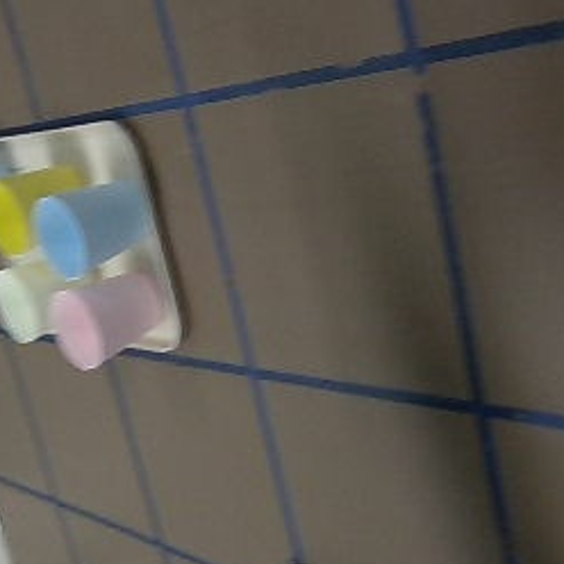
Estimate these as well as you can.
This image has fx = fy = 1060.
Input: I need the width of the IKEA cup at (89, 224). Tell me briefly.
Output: The span of the IKEA cup at (89, 224) from edge to edge is 2.5 inches.
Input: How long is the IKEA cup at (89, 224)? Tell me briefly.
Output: Tip to tip, the IKEA cup at (89, 224) measures about 3.9 inches.
